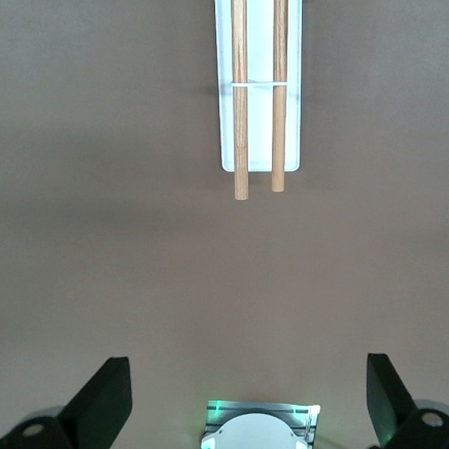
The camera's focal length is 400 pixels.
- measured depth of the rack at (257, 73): 18.0in
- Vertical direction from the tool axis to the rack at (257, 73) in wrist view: up
